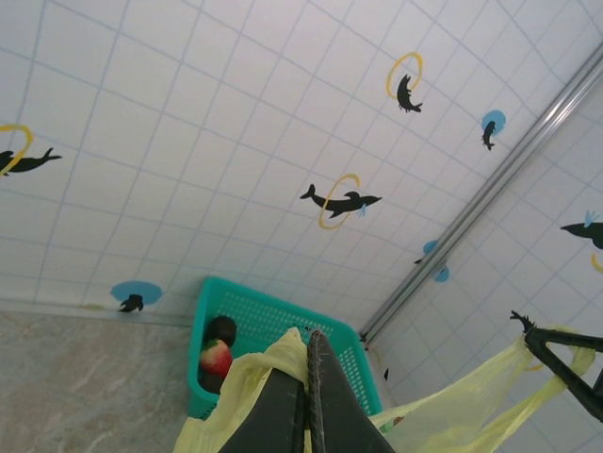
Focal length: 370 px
> What's the camera depth reading for the surface at (69, 183), in mm?
The camera is 523 mm from the surface at (69, 183).
> How much more depth does the surface at (345, 350) have than the surface at (358, 51), in mm?
Looks like 229 mm.
> I want to know how far the surface at (236, 122) is from the surface at (447, 209). I need it in mm.
They're about 545 mm apart.
> Is it the surface at (447, 209) or the surface at (236, 122) that's closer to the camera?
The surface at (236, 122) is the nearer one.
> What distance separates the surface at (406, 256) from the camera, in mm?
The depth is 916 mm.
